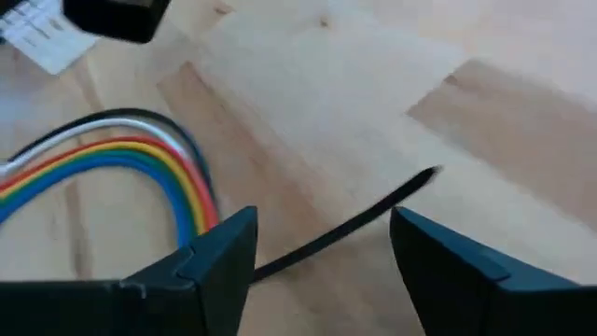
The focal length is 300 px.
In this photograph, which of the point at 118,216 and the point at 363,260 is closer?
the point at 363,260

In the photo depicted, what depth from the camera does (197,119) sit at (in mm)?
188

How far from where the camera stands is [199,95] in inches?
7.87

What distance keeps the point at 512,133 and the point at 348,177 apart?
2.62 inches

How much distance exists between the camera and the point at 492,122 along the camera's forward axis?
123 millimetres

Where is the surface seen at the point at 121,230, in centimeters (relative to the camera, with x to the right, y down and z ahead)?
(-9.6, 3.3, 16.2)

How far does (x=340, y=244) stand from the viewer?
119 millimetres

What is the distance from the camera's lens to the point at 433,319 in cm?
7.9

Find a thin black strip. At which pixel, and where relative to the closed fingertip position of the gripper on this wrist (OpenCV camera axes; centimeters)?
[350,227], offset (1.0, 0.5, 1.1)

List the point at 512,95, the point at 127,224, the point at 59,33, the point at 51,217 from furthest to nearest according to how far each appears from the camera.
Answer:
the point at 59,33 > the point at 51,217 > the point at 127,224 > the point at 512,95

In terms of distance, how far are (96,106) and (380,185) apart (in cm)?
23.3

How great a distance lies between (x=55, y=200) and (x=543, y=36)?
28.7 cm

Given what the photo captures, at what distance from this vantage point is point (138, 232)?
0.514 ft

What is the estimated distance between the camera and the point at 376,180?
0.417ft

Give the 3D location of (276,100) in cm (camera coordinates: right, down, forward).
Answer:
(-1.3, -3.9, 17.2)

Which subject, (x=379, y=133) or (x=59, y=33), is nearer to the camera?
(x=379, y=133)

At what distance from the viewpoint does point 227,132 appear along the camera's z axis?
0.17 meters

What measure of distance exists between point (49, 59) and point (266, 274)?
0.33 meters
